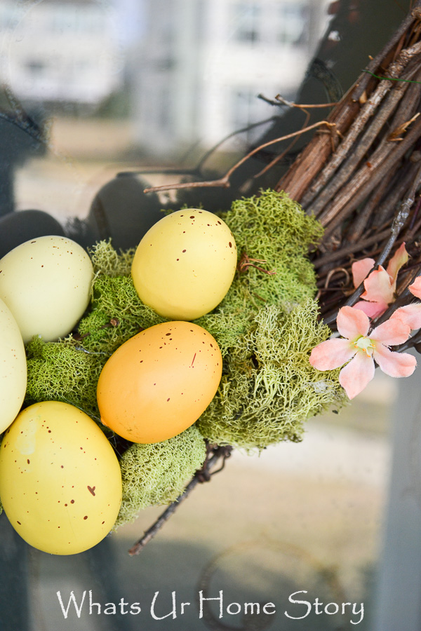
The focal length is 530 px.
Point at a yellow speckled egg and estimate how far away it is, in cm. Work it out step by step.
Pixel: (159, 381)
Edges: (109, 426), (211, 335)
Size in pixels = √((211 - 109)² + (426 - 335)²) = 137 px
Real size ≈ 5.3 cm
Depth = focal length × real size / size in pixels = 530 × 5.3 / 137 = 20.5 cm
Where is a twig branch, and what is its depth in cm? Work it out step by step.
Pixel: (183, 496)
Edges: (130, 555), (228, 446)
Size in pixels = √((228 - 130)² + (555 - 446)²) = 147 px
Real size ≈ 7.4 cm
Depth = focal length × real size / size in pixels = 530 × 7.4 / 147 = 26.7 cm
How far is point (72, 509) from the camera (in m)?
0.20
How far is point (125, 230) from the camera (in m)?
0.27
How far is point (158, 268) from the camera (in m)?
0.21
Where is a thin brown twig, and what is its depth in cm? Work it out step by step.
Pixel: (229, 174)
Edges: (144, 192), (334, 123)
Size in pixels = √((334 - 144)² + (192 - 123)²) = 202 px
Real size ≈ 9.3 cm
Depth = focal length × real size / size in pixels = 530 × 9.3 / 202 = 24.4 cm
